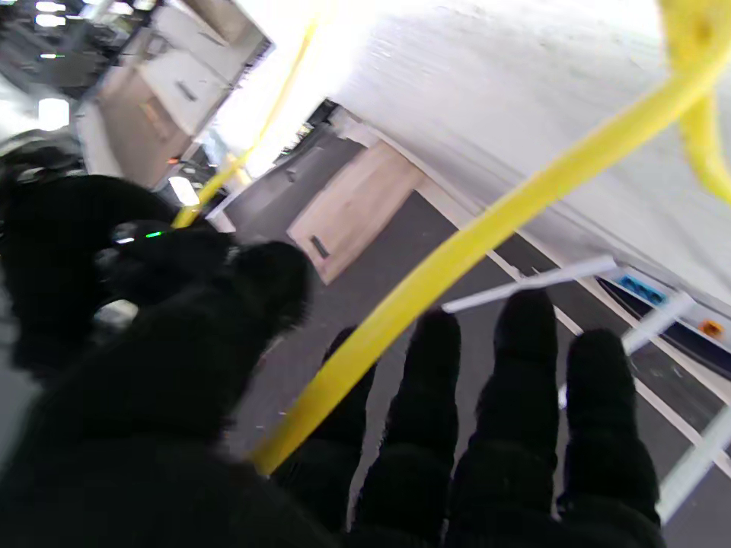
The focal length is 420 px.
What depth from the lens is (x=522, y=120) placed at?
1.017 ft

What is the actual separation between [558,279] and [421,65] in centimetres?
25.4

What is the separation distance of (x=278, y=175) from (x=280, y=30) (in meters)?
0.533

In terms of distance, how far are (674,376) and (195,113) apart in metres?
2.155

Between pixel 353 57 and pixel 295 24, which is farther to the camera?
pixel 295 24

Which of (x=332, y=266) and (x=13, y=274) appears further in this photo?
(x=332, y=266)

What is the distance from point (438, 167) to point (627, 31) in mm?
516

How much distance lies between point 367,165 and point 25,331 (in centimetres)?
85.1

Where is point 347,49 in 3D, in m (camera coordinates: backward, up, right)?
(-0.501, 0.269, -0.021)

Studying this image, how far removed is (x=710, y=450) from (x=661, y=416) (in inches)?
13.02

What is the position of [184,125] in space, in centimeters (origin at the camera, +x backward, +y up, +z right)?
(-207.3, 73.6, -89.2)

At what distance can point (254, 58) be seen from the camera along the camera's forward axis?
1.962m

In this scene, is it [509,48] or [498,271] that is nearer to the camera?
[509,48]

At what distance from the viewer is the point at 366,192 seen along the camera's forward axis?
952 millimetres

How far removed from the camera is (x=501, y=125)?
348 millimetres

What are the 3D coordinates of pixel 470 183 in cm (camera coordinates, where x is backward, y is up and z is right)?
(-60.6, 13.3, 15.5)

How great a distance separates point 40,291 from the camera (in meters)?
0.195

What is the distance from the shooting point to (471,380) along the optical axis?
668 mm

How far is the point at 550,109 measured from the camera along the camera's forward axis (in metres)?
0.267

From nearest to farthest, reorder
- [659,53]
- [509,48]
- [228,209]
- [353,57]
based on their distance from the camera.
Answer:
[659,53] < [509,48] < [353,57] < [228,209]

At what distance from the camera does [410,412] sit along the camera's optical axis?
0.397 ft

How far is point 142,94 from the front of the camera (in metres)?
2.454

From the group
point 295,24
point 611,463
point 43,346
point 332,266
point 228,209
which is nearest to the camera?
point 611,463
